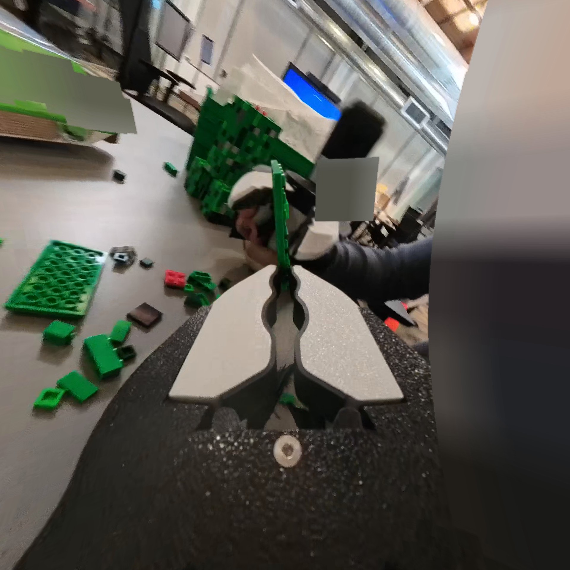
which farther the surface at x=157, y=193 or the surface at x=29, y=539: The surface at x=157, y=193
which farther the surface at x=196, y=399 or the surface at x=168, y=183: The surface at x=168, y=183
which farther the surface at x=316, y=302 or the surface at x=229, y=202: The surface at x=229, y=202
